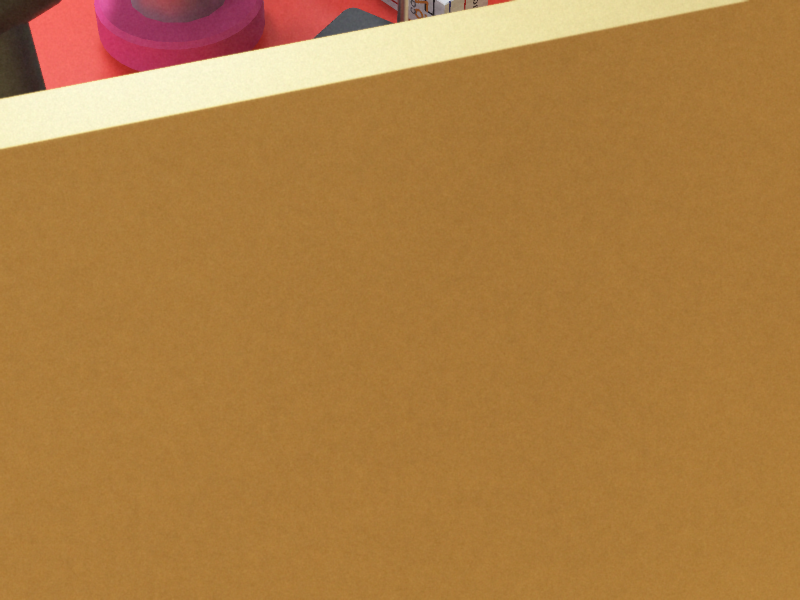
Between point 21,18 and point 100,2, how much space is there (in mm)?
658

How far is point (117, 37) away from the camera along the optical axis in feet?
4.221

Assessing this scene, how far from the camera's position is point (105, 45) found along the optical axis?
51.69 inches

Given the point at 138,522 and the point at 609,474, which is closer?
the point at 138,522

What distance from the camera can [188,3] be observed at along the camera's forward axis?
128.0 centimetres

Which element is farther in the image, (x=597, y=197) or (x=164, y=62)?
(x=164, y=62)

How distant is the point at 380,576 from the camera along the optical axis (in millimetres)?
640

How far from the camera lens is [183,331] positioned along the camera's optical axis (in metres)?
0.504

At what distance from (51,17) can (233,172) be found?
3.085 feet

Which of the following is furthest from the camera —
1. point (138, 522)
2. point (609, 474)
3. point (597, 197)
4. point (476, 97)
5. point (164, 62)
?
point (164, 62)

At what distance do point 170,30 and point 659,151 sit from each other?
0.831m

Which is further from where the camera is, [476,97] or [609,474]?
[609,474]

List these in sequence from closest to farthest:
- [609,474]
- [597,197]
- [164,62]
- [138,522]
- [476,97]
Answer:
[476,97], [597,197], [138,522], [609,474], [164,62]

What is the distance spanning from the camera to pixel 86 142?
0.439 m

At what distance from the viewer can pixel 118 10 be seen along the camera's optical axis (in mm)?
1302

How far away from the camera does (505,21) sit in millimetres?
471

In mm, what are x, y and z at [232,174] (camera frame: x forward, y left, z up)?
(464, 47, 36)

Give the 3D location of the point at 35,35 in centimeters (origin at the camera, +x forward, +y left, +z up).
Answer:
(133.4, 29.7, 21.6)

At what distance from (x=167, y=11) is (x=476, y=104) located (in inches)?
33.54

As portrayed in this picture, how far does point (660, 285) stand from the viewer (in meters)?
0.563

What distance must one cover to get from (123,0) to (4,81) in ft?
2.134

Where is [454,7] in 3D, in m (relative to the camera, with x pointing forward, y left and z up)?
(1.315, -0.044, 0.235)

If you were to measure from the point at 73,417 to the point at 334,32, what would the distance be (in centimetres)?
84.9
